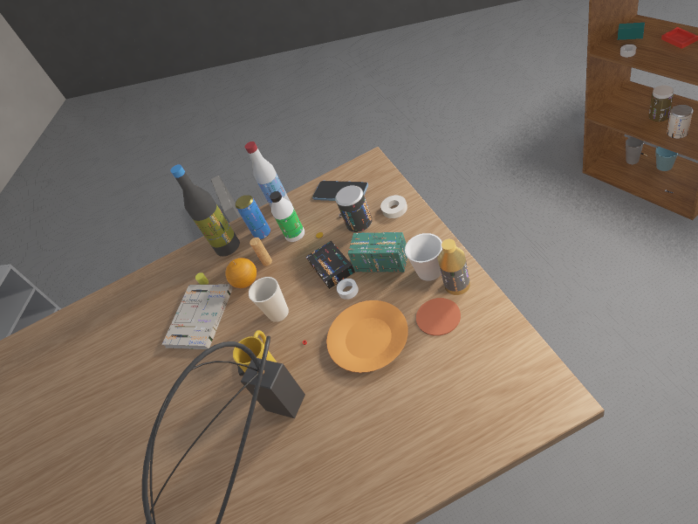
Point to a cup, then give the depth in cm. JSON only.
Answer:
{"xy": [274, 304], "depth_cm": 134.3}

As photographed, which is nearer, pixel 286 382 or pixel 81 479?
pixel 286 382

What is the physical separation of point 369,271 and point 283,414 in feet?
1.356

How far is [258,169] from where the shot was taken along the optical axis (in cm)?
155.4

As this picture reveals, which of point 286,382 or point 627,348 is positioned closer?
point 286,382

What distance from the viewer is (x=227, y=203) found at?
2877 mm

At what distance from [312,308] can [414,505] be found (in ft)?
1.752

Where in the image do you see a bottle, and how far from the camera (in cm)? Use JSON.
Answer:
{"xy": [264, 174], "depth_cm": 156.1}

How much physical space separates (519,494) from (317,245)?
107.6 cm

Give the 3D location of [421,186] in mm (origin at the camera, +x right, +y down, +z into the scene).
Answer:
(374, -388, 2897)

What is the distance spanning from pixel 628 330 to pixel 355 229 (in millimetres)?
1228

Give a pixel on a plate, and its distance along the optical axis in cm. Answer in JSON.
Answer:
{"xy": [367, 336], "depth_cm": 129.5}

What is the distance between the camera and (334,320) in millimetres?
1335

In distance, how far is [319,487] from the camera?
110.5cm

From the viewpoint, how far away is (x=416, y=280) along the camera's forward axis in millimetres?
1363

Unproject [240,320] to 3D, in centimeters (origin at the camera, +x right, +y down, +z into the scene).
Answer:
(-27.7, 15.0, 143.8)

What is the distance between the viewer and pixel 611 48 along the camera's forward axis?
2170mm

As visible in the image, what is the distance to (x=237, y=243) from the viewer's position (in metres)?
1.615

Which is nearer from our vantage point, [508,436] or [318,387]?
[508,436]

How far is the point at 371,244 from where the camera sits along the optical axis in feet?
4.522
